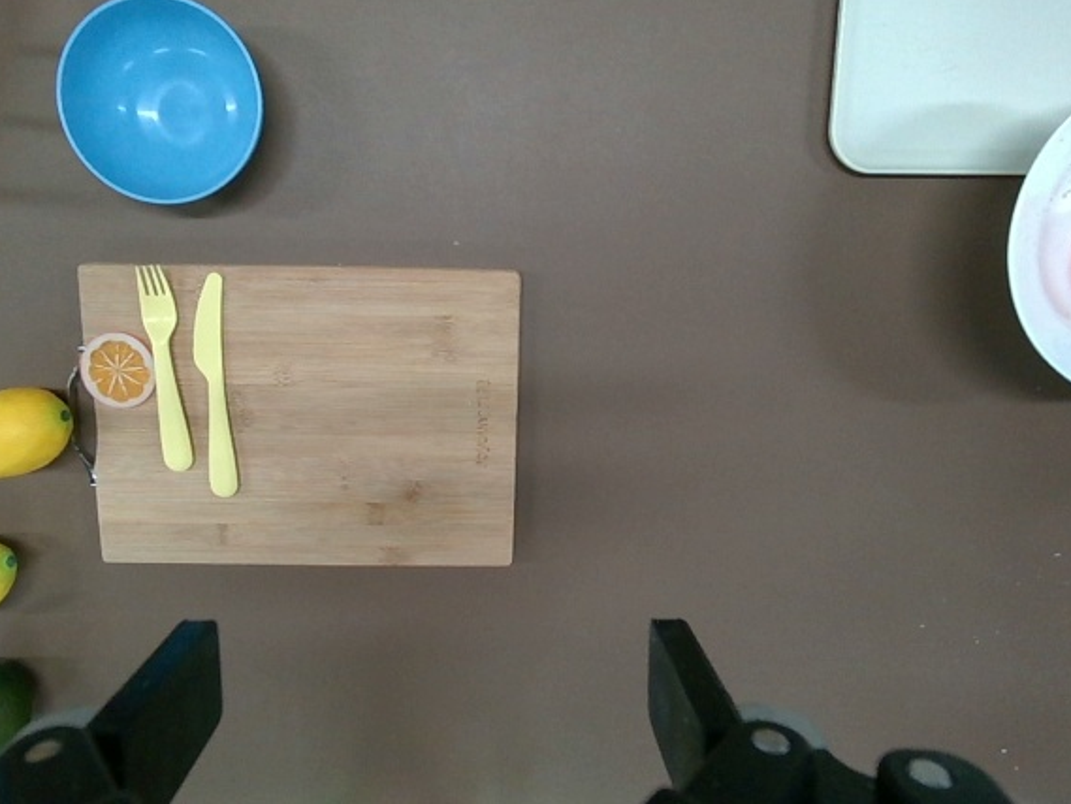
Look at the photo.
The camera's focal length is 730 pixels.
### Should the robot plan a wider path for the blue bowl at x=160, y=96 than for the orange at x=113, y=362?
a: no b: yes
b: yes

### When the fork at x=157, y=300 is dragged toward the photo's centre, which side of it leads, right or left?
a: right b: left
a: right

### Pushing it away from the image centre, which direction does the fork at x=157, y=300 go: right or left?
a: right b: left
b: left

